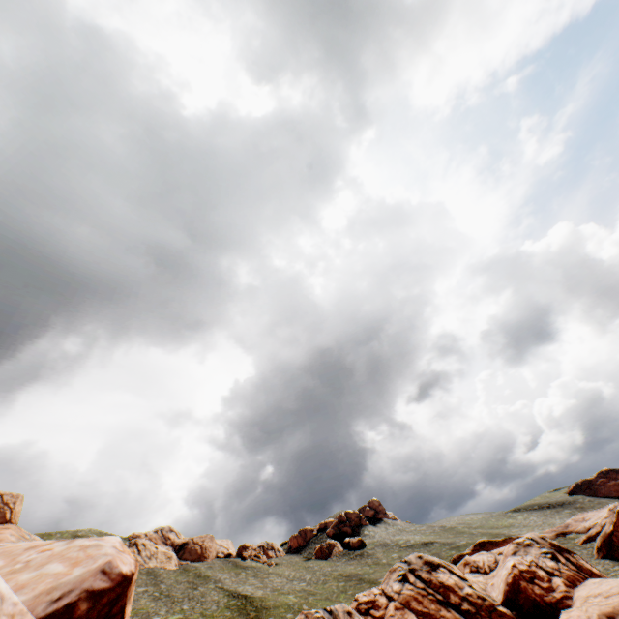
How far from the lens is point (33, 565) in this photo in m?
10.1

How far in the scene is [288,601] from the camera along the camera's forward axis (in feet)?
156

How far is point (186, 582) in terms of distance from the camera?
5788cm

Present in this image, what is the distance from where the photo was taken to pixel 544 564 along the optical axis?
117ft

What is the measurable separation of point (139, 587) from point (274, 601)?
2629cm

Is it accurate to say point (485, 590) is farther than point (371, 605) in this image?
Yes

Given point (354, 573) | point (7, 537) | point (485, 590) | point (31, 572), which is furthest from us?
point (354, 573)

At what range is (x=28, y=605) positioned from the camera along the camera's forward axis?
8.39 m

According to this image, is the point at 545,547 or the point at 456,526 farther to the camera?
the point at 456,526

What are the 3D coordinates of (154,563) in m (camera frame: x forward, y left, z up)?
(67.56, 33.89, -55.42)

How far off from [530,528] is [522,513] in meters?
15.4

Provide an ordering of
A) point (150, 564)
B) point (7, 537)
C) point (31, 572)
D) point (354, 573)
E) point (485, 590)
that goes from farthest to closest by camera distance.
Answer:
point (150, 564) → point (354, 573) → point (485, 590) → point (7, 537) → point (31, 572)

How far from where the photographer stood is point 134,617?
45.0m

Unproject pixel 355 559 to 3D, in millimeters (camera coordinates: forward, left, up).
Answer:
(67188, -9973, -54275)

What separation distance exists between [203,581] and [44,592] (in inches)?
2607

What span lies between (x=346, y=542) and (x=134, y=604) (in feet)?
150

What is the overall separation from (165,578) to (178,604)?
43.1 ft

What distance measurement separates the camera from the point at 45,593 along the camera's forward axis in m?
8.77

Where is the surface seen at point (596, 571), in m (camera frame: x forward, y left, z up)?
(36.66, -33.96, -30.99)

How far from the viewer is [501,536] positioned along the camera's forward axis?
63688 mm

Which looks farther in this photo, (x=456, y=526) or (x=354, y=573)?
(x=456, y=526)

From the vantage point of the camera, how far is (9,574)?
9.70 metres

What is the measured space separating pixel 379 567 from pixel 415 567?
27493 millimetres
